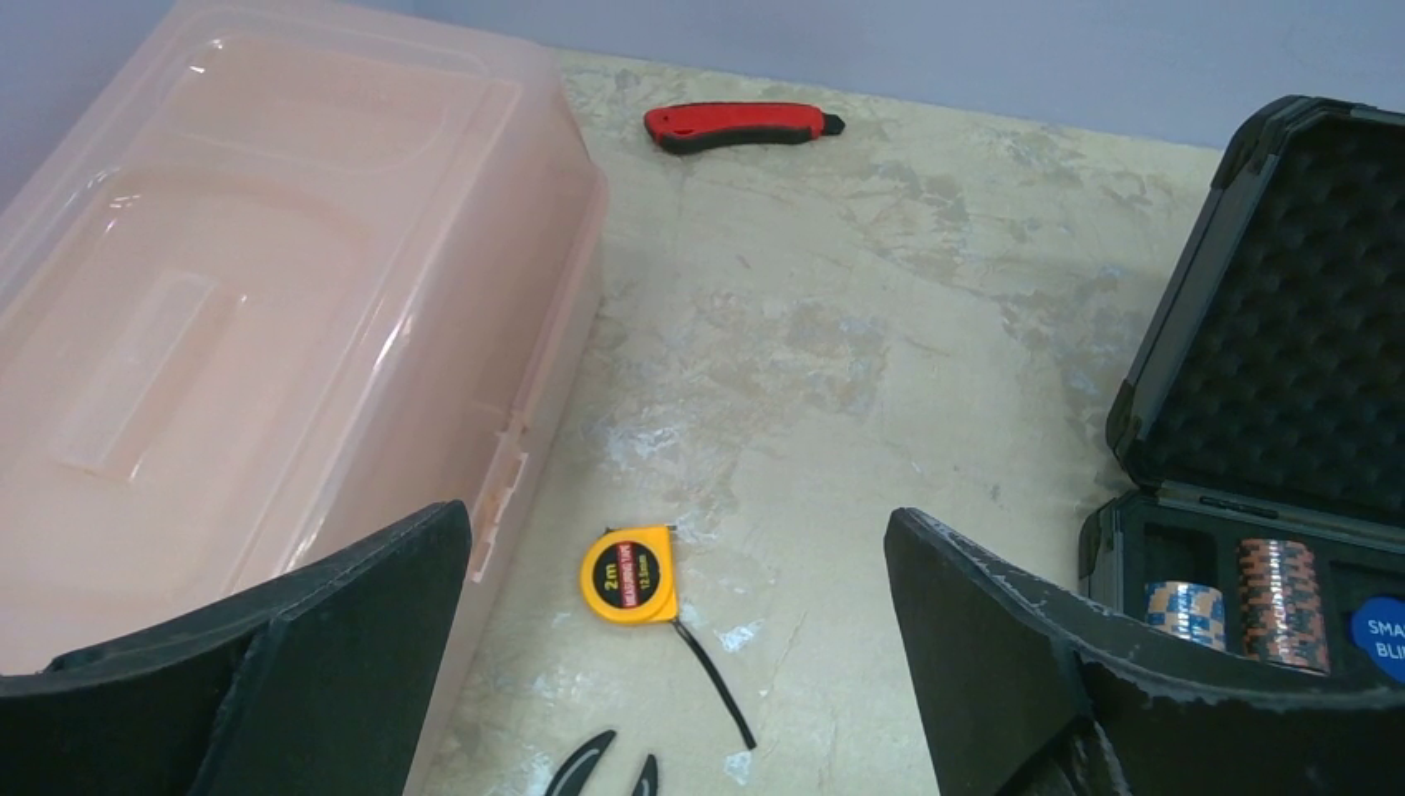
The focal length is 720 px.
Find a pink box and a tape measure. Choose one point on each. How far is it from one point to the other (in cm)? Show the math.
Pink box: pixel (300, 231), depth ≈ 28.6 cm
Tape measure: pixel (627, 567), depth ≈ 42.4 cm
Difference in the image plane ≈ 20.3 cm
Depth difference = 42.4 − 28.6 = 13.8 cm
Straight-line distance = √(difference in the image plane² + depth difference²) = √(20.3² + 13.8²) = 24.5 cm
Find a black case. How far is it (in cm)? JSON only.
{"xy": [1256, 418], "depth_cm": 40.8}
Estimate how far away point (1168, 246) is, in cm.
54.6
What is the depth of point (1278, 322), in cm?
38.7
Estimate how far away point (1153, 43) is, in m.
0.52
